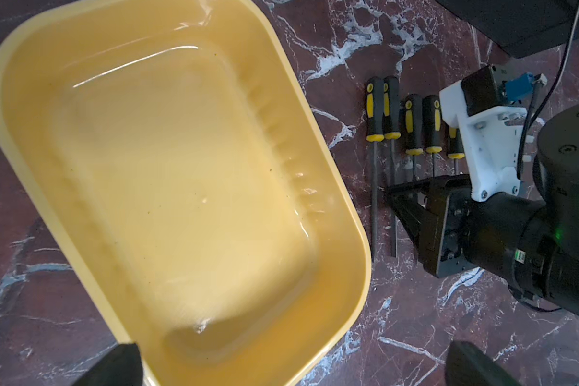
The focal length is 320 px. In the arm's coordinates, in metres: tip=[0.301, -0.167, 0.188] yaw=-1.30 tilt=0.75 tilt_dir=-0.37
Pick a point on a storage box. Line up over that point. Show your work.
Storage box: pixel (33, 96)
Spot straight below the gripper: (184, 268)
Gap right in the picture ≈ -0.095 m
Gap up in the picture ≈ 0.104 m
Picture right, in the arm's axes = (cos(yaw), sin(yaw)) = (cos(-1.30), sin(-1.30)) = (0.267, -0.964)
Picture up, in the arm's axes = (-sin(yaw), cos(yaw)) = (0.964, 0.267)
Move = gap right * picture right + gap up * picture up = -0.095 * (0.267, -0.964) + 0.104 * (0.964, 0.267) = (0.075, 0.119) m
Target = tip + move = (0.301, -0.167) + (0.075, 0.119) = (0.376, -0.048) m
Length of the move = sqrt(0.075^2 + 0.119^2) = 0.141 m
Lined up before the move (within 0.02 m)? 0.141 >= 0.02, so no
